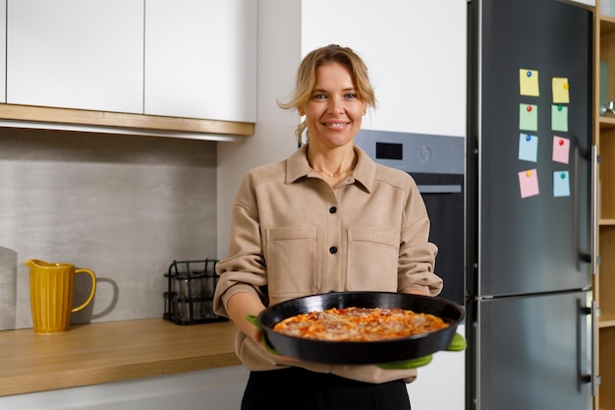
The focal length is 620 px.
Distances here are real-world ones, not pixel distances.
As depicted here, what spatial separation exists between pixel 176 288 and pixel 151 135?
59 cm

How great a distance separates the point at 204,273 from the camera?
2248 millimetres

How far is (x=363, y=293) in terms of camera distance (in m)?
1.27

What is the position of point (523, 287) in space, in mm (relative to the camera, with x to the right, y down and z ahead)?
(776, 297, 2229)

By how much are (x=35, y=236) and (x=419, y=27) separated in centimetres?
151

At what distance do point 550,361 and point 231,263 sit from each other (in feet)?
4.88

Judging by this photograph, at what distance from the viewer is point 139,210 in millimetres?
2332

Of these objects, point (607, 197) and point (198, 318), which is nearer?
point (198, 318)

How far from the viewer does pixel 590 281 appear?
8.05ft

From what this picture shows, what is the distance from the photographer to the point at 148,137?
7.71ft

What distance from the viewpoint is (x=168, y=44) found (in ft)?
6.59

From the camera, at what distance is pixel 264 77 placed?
2.10 meters

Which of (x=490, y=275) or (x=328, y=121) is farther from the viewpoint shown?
(x=490, y=275)

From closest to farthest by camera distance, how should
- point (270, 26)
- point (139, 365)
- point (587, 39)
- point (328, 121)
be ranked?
point (328, 121)
point (139, 365)
point (270, 26)
point (587, 39)

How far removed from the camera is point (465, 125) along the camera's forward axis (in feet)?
7.13

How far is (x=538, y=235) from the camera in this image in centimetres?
228

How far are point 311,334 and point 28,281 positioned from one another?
4.81ft

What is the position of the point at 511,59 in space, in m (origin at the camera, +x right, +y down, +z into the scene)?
(0.73, -0.52, 2.21)

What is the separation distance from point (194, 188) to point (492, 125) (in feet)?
3.77

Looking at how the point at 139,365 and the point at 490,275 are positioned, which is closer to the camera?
the point at 139,365

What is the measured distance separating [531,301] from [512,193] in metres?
0.40

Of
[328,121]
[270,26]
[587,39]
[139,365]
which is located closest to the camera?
[328,121]

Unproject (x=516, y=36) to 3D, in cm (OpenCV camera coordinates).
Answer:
(75, -60, 222)
